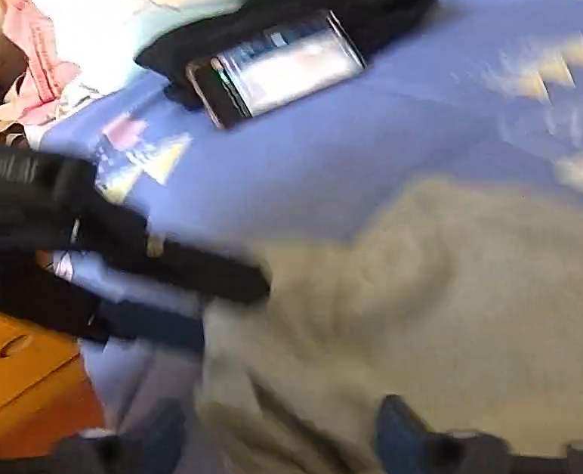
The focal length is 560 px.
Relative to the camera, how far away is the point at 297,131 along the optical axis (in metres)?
0.53

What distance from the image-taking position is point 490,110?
0.46 meters

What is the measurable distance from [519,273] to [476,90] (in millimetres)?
294

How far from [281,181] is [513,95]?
0.731 ft

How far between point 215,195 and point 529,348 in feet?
1.05

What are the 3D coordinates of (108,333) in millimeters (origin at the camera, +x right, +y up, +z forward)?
(-79, -41, 231)

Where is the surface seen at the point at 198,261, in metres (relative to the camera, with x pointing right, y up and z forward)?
(-0.039, -0.010, 0.234)

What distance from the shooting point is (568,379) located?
0.675 feet

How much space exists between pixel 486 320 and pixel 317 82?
0.38m

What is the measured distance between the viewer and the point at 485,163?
40.2cm

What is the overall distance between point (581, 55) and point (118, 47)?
1.720 feet

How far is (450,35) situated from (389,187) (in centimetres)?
30.2

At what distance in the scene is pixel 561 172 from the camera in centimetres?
36.8

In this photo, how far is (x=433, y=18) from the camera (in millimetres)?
665

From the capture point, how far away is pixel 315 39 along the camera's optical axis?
1.854 ft

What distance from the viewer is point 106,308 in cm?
22.9

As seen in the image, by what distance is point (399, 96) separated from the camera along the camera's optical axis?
1.733ft

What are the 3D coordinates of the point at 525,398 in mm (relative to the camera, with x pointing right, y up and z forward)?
(95, -63, 206)
